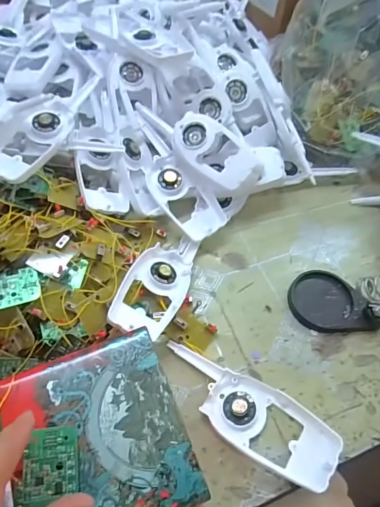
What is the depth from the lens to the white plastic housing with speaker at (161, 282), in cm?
37.3
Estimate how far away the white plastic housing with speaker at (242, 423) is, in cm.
32.1
